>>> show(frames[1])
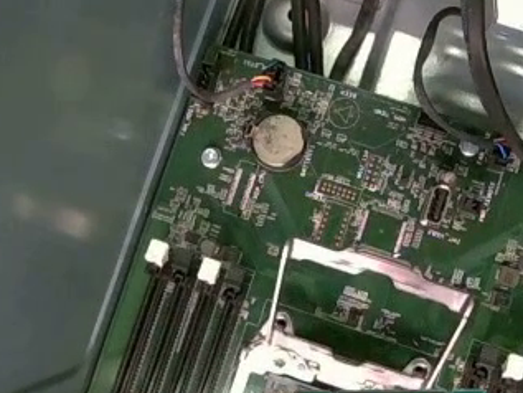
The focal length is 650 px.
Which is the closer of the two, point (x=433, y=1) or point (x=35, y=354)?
Of the two, point (x=433, y=1) and point (x=35, y=354), the one nearest the camera is point (x=35, y=354).
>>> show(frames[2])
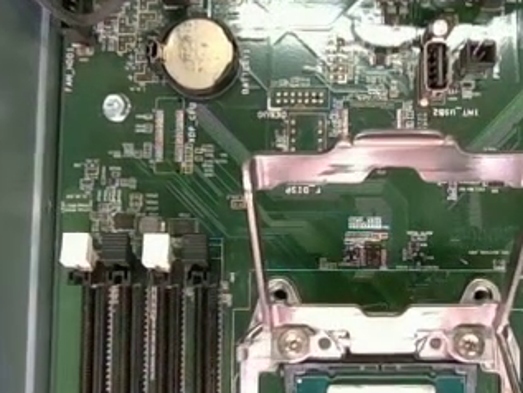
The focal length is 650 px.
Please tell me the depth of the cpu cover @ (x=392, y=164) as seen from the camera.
The distance between the lens and the cpu cover @ (x=392, y=164) is 17.7cm.
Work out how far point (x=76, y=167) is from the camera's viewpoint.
The distance from the camera to point (x=76, y=167) is 19.1cm.
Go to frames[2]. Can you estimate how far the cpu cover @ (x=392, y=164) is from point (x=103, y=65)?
The cpu cover @ (x=392, y=164) lies at a distance from point (x=103, y=65) of about 8.7cm.
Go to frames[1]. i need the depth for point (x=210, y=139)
From where the picture was taken, point (x=210, y=139) is about 26.3cm away.
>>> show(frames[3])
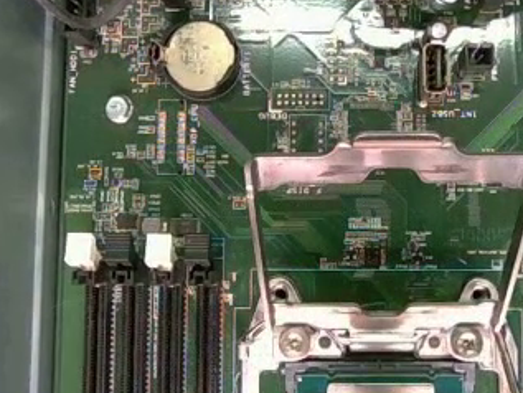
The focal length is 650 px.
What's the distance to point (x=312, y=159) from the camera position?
Point (x=312, y=159) sits 13.1cm from the camera.
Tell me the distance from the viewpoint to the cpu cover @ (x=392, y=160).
From the lens, the cpu cover @ (x=392, y=160) is about 12.8cm away.
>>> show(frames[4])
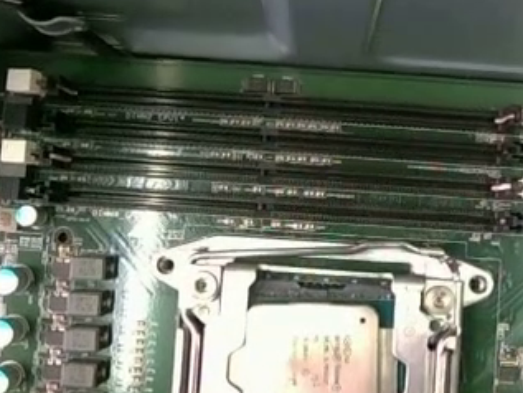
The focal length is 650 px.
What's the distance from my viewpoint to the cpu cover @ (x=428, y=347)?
From the lens, the cpu cover @ (x=428, y=347) is about 18.6cm away.
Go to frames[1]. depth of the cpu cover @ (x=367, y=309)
The cpu cover @ (x=367, y=309) sits 24.7cm from the camera.
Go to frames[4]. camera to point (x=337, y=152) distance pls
The distance between the lens and point (x=337, y=152) is 19.7cm.
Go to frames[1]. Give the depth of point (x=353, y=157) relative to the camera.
The range from the camera to point (x=353, y=157) is 25.3cm.
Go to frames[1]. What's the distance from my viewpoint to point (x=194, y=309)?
From the lens, point (x=194, y=309) is about 25.5cm away.
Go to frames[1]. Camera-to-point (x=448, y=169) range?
Point (x=448, y=169) sits 24.7cm from the camera.
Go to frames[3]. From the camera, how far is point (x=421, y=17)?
The estimated depth of point (x=421, y=17) from the camera is 18.4cm.
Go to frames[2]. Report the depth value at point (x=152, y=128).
Measured from the camera, point (x=152, y=128) is 18.9cm away.
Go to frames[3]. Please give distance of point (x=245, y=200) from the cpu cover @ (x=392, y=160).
Point (x=245, y=200) and the cpu cover @ (x=392, y=160) are 6.6cm apart.
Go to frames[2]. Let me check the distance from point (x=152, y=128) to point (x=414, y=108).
The direct distance between point (x=152, y=128) and point (x=414, y=108) works out to 7.4cm.
